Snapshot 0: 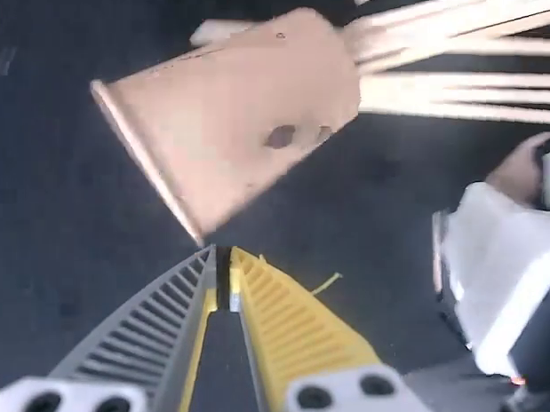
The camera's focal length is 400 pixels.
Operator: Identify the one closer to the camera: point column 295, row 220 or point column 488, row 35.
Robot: point column 488, row 35
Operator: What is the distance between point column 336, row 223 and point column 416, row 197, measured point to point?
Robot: about 48 mm
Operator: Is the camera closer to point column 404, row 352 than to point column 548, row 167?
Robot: no
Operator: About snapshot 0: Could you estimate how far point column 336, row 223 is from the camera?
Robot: about 245 mm
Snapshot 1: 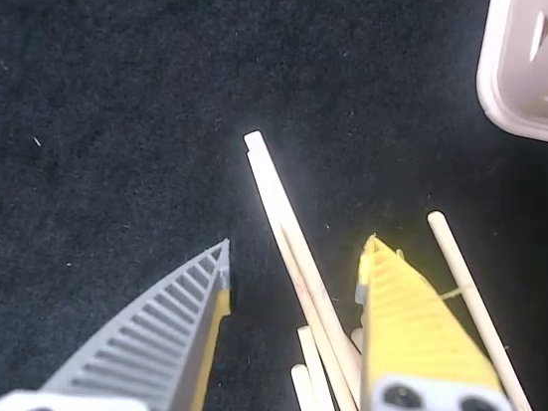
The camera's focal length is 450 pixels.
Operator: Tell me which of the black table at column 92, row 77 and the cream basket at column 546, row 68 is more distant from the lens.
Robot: the black table
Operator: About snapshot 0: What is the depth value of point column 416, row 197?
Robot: about 227 mm
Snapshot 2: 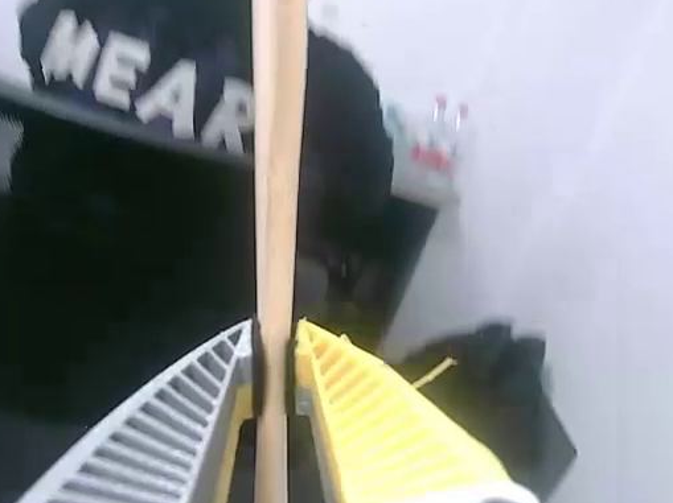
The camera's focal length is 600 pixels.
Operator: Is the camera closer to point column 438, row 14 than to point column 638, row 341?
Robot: no
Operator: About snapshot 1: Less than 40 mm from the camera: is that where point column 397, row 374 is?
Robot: no
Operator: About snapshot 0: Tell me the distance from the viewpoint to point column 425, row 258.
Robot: about 242 mm
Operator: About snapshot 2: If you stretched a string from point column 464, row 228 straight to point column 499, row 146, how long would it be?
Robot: about 276 mm
